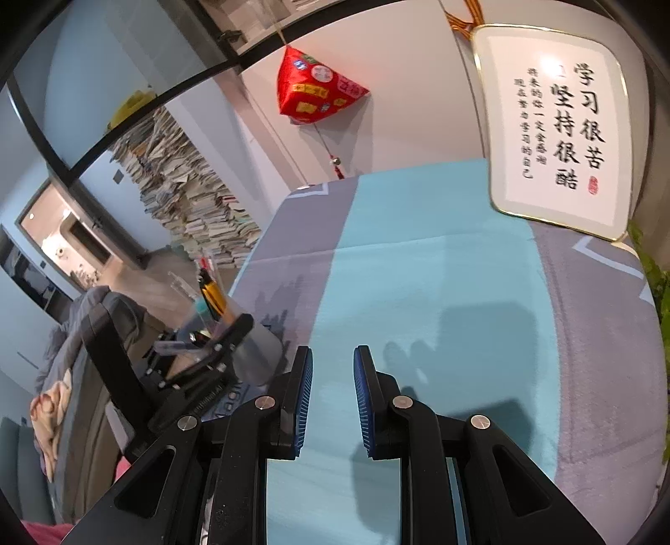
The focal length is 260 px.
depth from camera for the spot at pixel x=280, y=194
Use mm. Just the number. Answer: 749
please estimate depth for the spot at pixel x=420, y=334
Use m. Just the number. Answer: 0.226
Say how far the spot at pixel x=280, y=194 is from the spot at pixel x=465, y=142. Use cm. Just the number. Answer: 54.9
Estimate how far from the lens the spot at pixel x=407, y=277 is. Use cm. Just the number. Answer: 26.9
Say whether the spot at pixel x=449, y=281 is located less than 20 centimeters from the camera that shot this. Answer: No
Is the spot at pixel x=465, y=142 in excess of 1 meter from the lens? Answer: No
